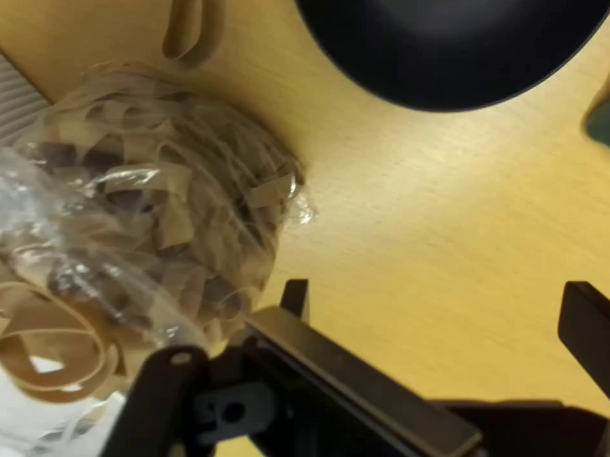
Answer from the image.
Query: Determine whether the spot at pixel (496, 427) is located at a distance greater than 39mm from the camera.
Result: Yes
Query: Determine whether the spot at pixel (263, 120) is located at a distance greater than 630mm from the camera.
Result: No
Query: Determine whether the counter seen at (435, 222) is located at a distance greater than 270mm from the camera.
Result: Yes
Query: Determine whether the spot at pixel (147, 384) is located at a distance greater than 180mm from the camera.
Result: No
